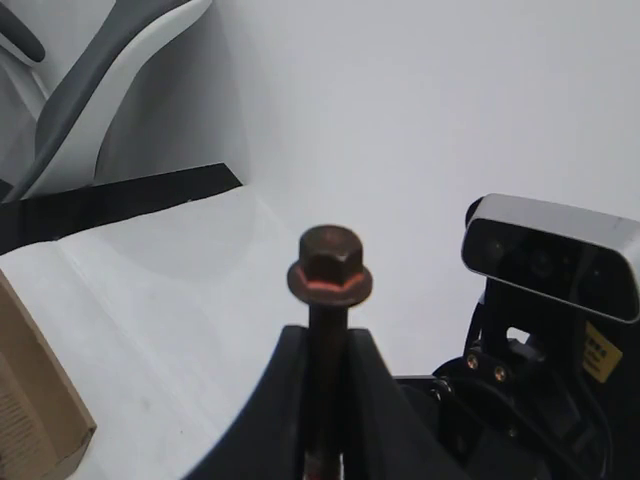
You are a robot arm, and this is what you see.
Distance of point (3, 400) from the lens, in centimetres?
Approximately 30.5 cm.
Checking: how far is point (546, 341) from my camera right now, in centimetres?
Approximately 20.3 cm.
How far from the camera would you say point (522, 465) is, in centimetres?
Approximately 17.8 cm.
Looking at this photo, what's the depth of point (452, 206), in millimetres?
Approximately 490 mm.
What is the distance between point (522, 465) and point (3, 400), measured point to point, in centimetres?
Approximately 29.6 cm.
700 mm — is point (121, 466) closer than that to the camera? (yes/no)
Yes.
